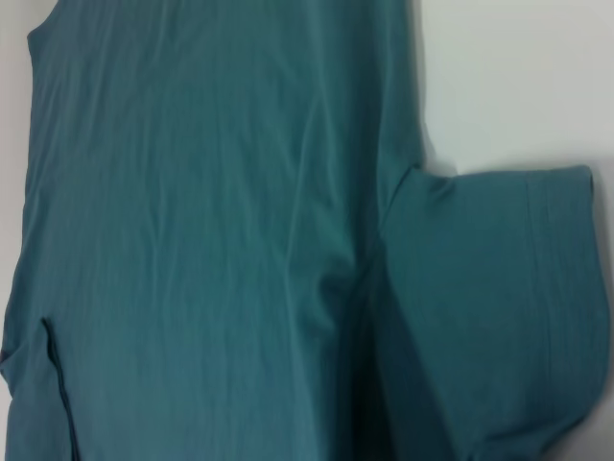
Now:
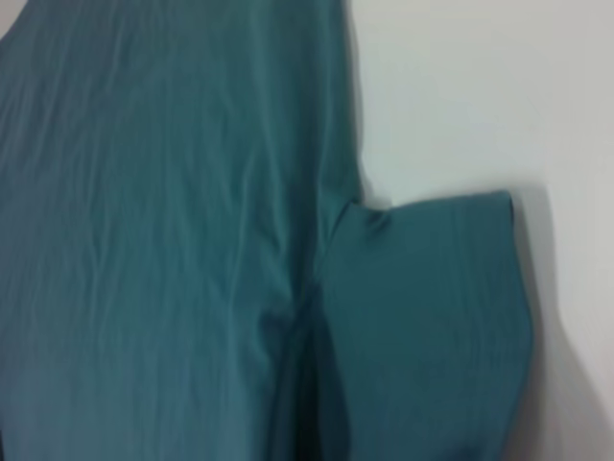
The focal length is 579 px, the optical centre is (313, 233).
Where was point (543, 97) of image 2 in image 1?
out of view
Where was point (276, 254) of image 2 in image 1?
[335, 220]
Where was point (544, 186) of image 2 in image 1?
out of view
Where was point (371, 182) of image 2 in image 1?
[434, 144]
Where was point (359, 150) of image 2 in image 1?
[420, 111]
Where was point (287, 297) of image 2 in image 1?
[347, 262]
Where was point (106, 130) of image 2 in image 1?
[156, 101]
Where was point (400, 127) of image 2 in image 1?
[465, 85]
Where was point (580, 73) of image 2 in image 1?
out of view
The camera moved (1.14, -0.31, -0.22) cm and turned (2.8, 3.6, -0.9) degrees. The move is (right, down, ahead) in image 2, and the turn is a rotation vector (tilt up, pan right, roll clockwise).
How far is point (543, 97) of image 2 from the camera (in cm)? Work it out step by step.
In image 1: out of view, so can't triangulate
Depth by eye ≈ 22.0 cm
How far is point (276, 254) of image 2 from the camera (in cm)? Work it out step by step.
In image 1: (335, 220)
Lens distortion: small
With the camera's turn undone = (335, 220) rotated by (-2.8, -3.6, 0.9) degrees = (299, 248)
Disparity in x = 299 − 276 = 23 px
Pixels from centre = 299 − 313 = -14 px
Depth = (focal length × move right − pixels from centre × move ahead) ÷ disparity = (579 × 1.14 − (-14) × (-0.22)) ÷ 23 = (660.06 − 3.08) ÷ 23 = 656.98 ÷ 23 = 28.6 cm
